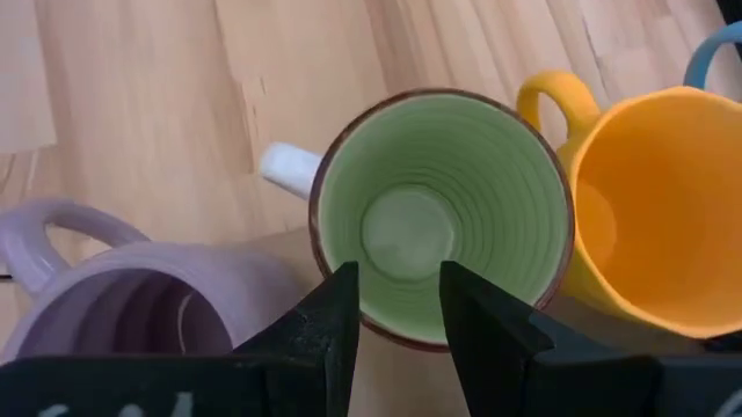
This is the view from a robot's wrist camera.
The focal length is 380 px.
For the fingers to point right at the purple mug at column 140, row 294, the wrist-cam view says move down.
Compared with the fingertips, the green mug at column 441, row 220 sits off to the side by 2.5 cm to the right.
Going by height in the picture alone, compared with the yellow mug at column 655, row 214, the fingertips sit lower.
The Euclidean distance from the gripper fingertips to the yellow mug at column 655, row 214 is 15.7 cm.
